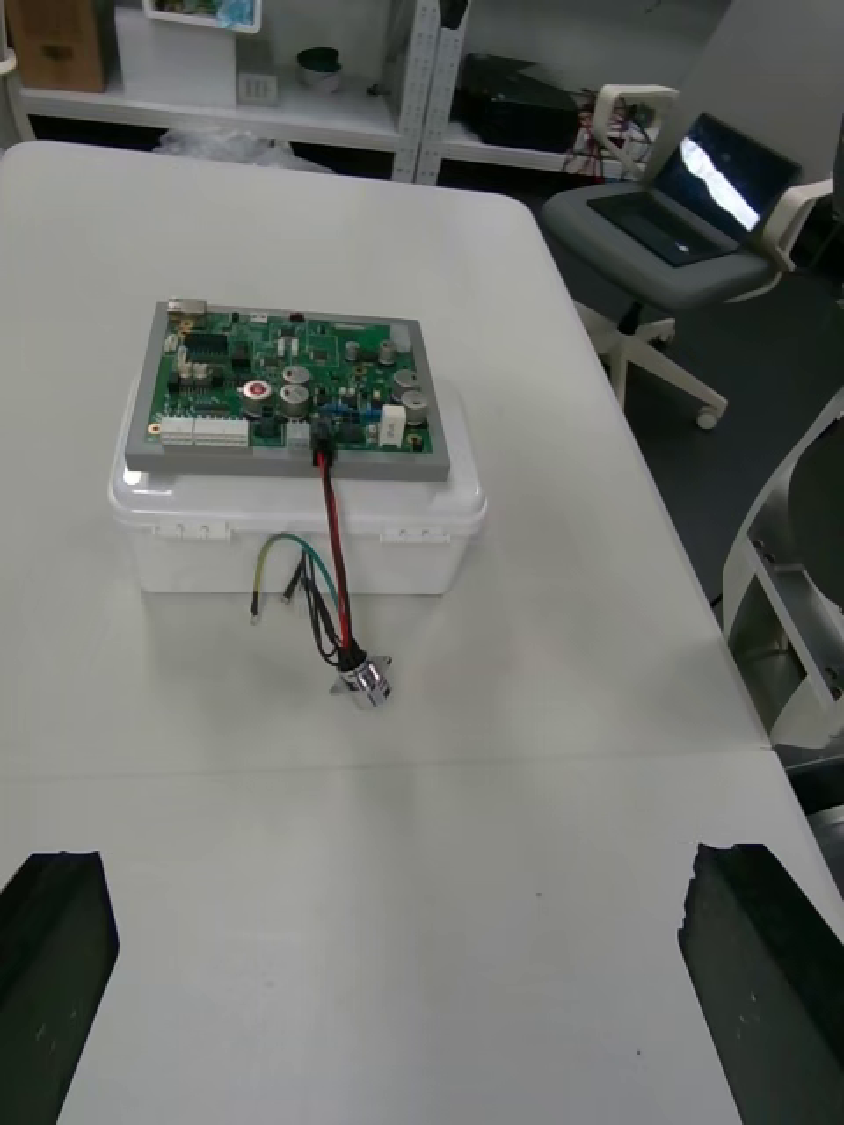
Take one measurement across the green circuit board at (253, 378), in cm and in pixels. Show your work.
Real size ≈ 16.7 cm
Endpoints: (157, 376), (413, 383)
Size in pixels = √((413 − 157)² + (383 − 376)²) = 256 px
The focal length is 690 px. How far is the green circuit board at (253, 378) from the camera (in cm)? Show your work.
Depth = focal length × real size ÷ size in pixels = 690 × 16.7 ÷ 256 = 45.0 cm
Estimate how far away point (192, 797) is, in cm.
42.9
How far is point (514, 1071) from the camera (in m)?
0.368
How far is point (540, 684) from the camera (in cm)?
52.3
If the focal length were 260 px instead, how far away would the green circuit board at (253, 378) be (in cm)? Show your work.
Depth = focal length × real size ÷ size in pixels = 260 × 16.7 ÷ 256 = 17.0 cm
